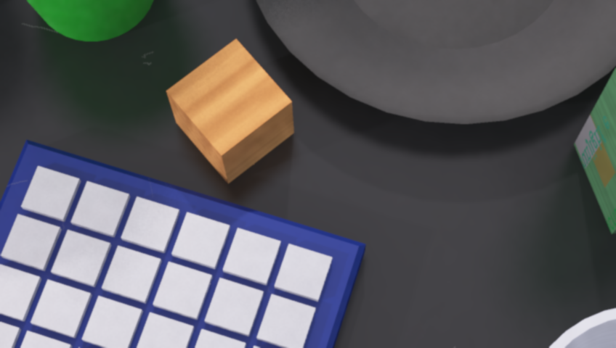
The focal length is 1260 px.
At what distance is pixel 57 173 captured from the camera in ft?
1.49

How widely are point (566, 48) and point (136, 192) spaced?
0.549ft

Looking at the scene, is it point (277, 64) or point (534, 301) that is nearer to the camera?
point (534, 301)

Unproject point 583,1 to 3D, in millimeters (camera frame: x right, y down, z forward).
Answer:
(105, -66, 481)

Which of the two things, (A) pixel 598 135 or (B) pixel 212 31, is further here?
(B) pixel 212 31

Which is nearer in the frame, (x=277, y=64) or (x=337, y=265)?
(x=337, y=265)

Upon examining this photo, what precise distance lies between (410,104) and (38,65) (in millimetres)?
144

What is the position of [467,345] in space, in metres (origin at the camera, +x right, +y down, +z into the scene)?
(0.057, 0.061, 0.448)

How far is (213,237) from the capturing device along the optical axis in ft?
1.46

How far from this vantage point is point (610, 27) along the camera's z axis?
470 millimetres

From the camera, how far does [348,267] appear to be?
444 millimetres

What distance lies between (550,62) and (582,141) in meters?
0.03

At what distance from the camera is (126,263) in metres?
0.44

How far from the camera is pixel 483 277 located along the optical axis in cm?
45.6

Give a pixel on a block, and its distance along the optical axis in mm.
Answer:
(232, 110), 444 mm

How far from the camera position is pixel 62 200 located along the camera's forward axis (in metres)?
0.45

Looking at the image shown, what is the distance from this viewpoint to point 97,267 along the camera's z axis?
0.44 m
